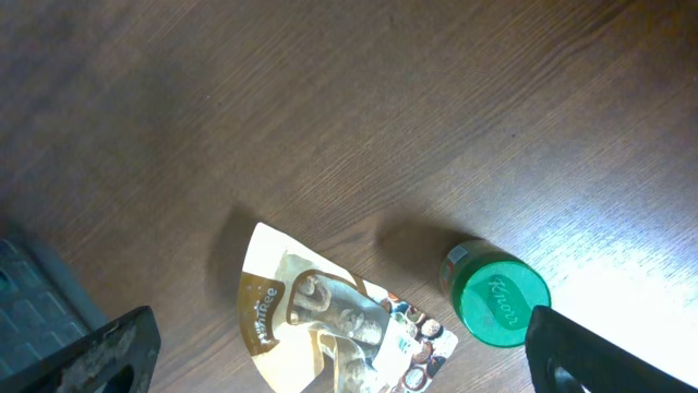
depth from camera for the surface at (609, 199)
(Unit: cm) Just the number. 32.3
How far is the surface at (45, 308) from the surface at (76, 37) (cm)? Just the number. 26.3
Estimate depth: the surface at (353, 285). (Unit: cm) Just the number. 34.1
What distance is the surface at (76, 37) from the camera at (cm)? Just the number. 35.4
